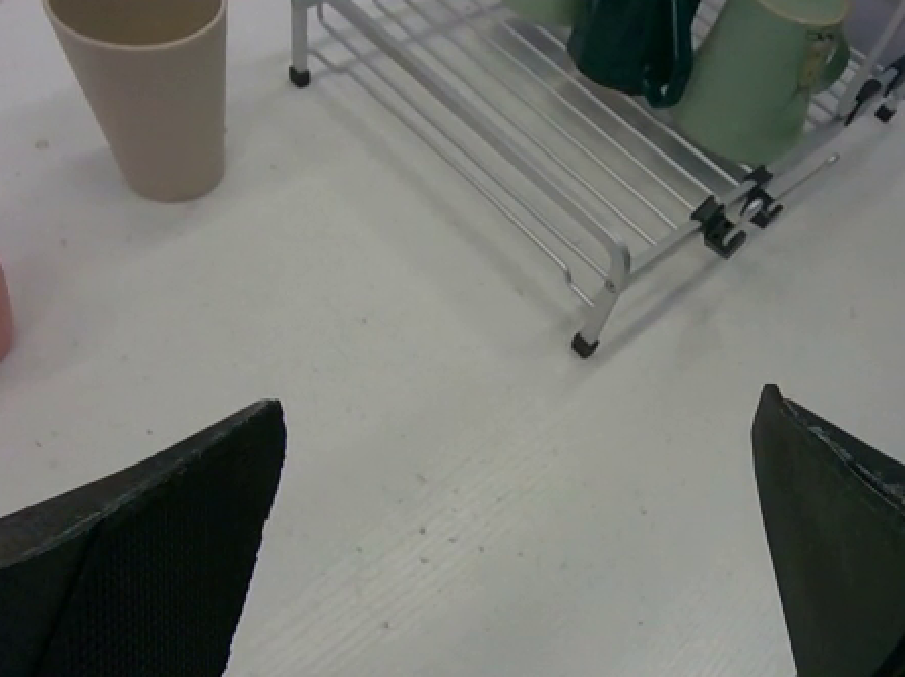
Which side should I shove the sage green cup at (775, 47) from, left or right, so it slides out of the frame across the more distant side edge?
right

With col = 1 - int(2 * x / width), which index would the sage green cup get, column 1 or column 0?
column 0

